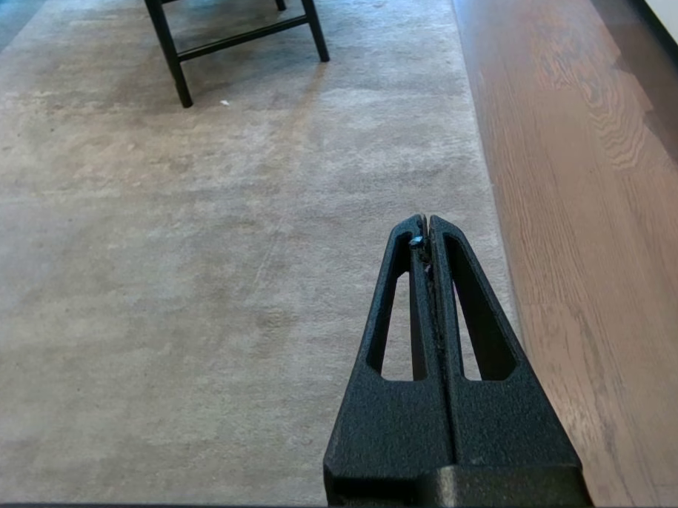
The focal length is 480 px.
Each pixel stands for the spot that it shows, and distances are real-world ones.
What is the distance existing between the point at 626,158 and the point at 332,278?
69.6cm

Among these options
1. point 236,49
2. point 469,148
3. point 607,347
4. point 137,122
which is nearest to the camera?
point 607,347

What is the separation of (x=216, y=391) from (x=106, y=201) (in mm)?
570

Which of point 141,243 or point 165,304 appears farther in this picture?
point 141,243

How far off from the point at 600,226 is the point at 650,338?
0.247 m

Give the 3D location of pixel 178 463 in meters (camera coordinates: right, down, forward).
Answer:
(-0.245, 0.323, 0.753)

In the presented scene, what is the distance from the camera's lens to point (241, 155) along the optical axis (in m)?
1.164

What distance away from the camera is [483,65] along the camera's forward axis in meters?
1.268

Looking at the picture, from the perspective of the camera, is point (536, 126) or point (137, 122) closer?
point (536, 126)

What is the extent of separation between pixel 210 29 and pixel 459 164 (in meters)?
1.001

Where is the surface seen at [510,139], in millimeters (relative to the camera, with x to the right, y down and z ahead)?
(399, -266, 1075)

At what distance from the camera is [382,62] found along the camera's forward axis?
1.335 metres

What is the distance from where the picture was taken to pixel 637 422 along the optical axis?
0.669 metres

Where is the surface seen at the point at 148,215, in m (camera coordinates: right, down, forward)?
(-0.414, -0.083, 1.084)

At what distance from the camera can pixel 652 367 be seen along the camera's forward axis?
2.338ft

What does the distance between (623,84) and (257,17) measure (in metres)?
1.127

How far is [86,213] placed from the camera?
3.657 feet

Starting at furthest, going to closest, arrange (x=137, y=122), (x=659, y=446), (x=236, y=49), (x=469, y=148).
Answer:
(x=236, y=49), (x=137, y=122), (x=469, y=148), (x=659, y=446)

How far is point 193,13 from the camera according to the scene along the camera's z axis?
1.653m

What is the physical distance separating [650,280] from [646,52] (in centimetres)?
77.9

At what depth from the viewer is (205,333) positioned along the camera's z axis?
2.888ft

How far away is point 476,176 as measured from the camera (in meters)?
1.017

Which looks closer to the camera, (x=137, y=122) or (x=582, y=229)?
(x=582, y=229)
